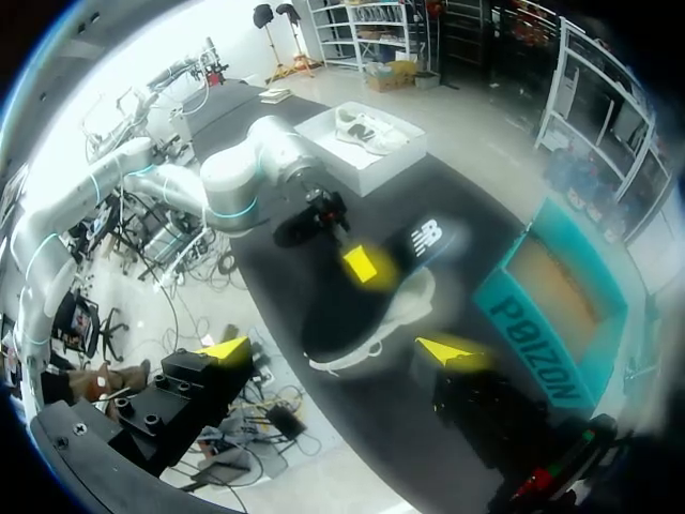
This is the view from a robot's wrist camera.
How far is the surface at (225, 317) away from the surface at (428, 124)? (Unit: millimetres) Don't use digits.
Two thousand six hundred ten millimetres.
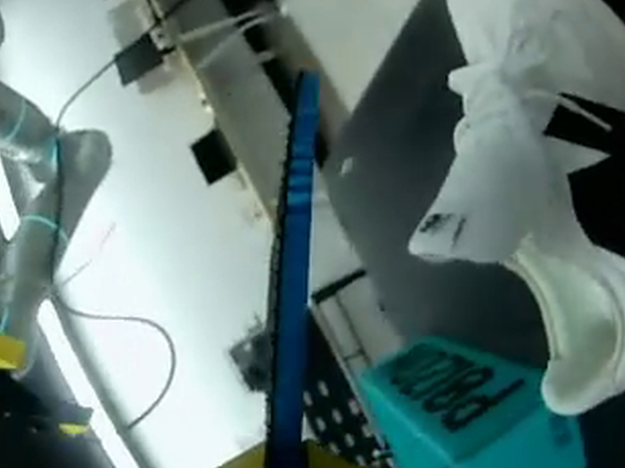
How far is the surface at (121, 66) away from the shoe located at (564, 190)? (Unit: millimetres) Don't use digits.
Three thousand four hundred millimetres.
